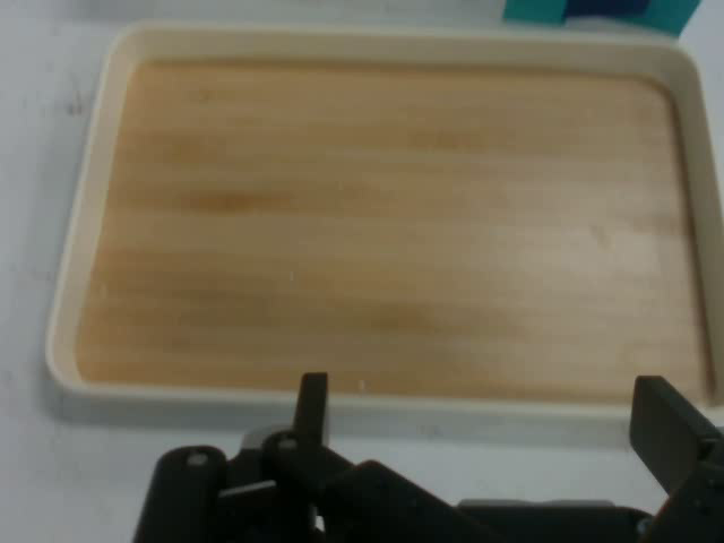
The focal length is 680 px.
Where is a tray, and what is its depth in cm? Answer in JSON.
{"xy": [79, 283], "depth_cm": 32.1}
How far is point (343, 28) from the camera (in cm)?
35.5
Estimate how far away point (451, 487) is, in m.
0.292
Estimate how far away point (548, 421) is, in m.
0.302
